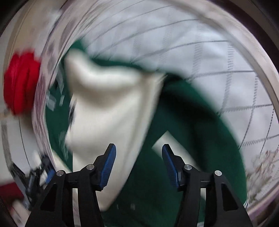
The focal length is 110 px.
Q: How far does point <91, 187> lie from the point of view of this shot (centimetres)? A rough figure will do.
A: roughly 5 centimetres
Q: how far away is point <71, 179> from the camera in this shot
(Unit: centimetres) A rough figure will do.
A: roughly 6 centimetres
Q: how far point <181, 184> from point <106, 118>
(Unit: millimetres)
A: roughly 145 millimetres
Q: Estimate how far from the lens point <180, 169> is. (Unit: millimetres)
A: roughly 68 millimetres
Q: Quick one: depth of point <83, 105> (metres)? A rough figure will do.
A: roughly 0.19 metres
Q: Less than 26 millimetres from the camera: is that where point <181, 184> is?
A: no
